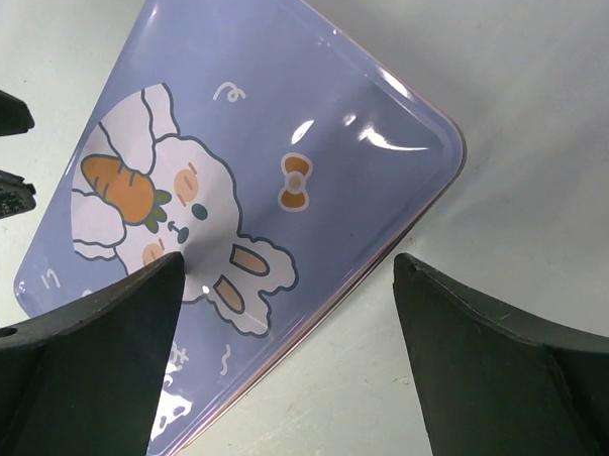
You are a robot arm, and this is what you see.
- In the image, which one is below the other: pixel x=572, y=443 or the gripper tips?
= Pixel x=572, y=443
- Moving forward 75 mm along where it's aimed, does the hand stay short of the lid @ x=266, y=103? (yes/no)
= No
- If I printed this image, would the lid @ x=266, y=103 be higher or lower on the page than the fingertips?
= Higher
